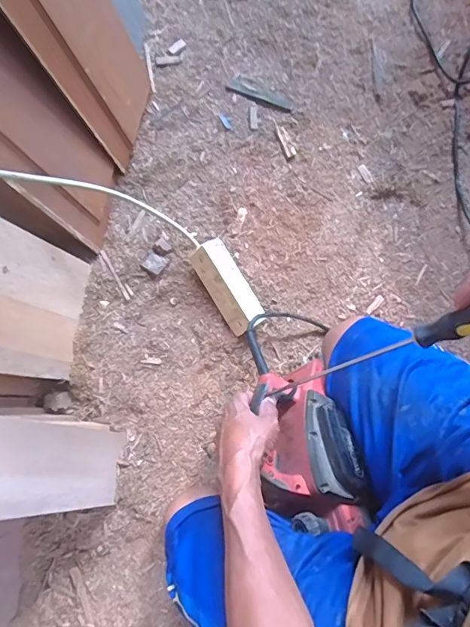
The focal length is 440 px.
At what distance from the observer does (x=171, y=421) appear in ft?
2.272

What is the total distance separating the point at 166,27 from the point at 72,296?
1.878 feet

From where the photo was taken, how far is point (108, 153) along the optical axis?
0.744 metres

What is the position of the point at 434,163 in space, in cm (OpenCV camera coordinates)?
(39.0, -29.2, 85.5)

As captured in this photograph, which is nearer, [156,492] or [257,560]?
[257,560]

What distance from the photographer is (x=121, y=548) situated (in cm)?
65.6

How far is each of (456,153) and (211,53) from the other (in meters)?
0.515

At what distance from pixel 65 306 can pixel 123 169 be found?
0.271 meters

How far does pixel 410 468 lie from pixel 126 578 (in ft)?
1.461

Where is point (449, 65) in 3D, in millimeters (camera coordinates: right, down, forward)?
(424, -491, 865)

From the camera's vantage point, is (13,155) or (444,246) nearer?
(13,155)

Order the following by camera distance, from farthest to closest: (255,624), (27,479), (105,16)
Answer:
(105,16)
(27,479)
(255,624)

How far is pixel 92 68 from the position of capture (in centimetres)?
63.4

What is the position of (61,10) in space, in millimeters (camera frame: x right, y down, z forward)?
(-223, -389, 561)

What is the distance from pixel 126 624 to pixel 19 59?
0.792m

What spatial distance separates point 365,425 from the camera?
57.3 centimetres

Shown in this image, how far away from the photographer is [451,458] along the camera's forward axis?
48.4 cm

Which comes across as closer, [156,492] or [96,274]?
[156,492]

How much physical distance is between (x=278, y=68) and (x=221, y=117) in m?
0.158

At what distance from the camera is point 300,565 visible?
484 millimetres

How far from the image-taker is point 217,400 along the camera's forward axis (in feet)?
2.300

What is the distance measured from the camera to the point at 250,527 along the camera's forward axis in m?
0.437

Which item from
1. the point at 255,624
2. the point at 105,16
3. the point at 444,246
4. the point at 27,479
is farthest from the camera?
the point at 444,246
